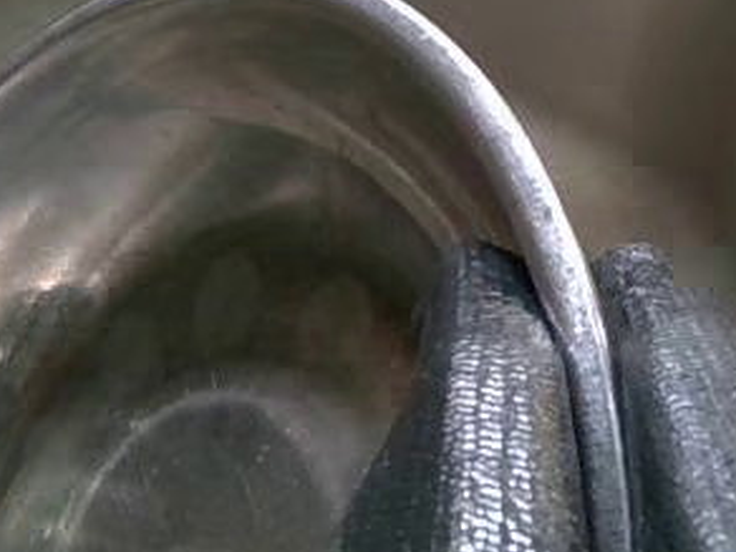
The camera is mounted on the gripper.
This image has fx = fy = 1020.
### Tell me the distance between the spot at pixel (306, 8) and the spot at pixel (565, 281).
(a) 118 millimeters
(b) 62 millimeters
(b)

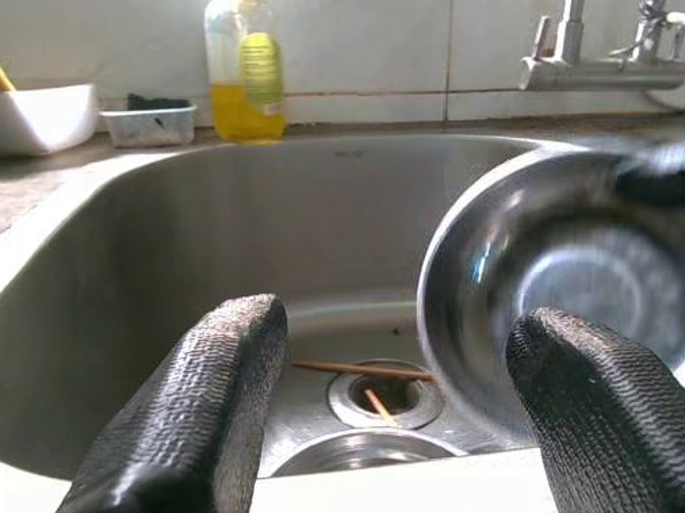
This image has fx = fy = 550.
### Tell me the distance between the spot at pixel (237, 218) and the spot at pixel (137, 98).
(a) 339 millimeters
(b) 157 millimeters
(b)

